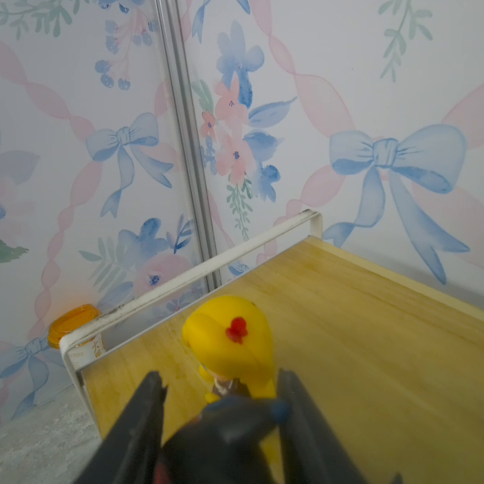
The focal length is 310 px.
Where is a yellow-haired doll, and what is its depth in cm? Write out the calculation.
Location: (226, 333)
Edges: (192, 351), (272, 344)
Span in the image = √((272 - 192)² + (351 - 344)²) = 80 px
True span ≈ 3.2 cm
Distance = focal length × true span / span in the image = 310 × 3.2 / 80 = 12.4 cm
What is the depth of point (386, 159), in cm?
33.3
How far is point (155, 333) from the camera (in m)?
0.20
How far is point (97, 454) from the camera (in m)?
0.06
